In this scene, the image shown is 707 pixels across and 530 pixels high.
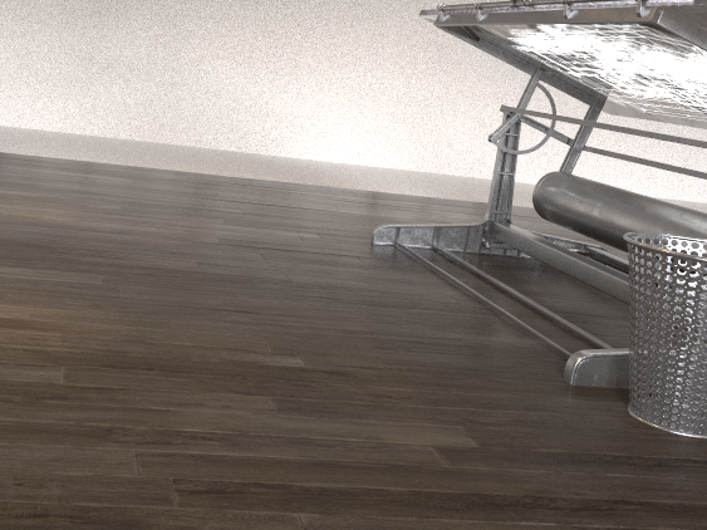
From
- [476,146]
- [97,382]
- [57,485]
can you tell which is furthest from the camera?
[476,146]

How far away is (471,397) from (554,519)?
2.02 ft

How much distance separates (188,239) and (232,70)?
368 cm

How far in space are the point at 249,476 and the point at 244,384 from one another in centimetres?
49

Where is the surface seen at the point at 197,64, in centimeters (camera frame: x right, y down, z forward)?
(-103, -132, 721)

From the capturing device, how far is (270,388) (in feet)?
7.45

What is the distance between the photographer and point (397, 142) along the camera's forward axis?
7659 millimetres

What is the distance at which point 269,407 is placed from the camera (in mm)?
2153

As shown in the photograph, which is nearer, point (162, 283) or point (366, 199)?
point (162, 283)

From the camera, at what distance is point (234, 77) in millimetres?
7290

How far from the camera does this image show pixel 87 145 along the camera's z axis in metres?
6.51

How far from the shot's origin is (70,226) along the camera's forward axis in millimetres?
3732

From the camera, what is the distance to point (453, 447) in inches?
81.7

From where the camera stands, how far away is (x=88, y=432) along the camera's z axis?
187 centimetres

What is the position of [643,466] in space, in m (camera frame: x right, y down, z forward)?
(0.53, 0.37, 2.13)

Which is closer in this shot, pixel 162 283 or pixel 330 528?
pixel 330 528

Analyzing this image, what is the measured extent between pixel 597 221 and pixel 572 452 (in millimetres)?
1769

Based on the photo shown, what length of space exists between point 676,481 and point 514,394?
48cm

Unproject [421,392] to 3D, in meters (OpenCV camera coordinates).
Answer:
(0.14, 0.27, 2.39)

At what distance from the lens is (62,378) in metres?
2.13

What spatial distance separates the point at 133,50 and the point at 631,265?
5.22 meters

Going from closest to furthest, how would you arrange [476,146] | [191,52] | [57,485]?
[57,485] → [191,52] → [476,146]
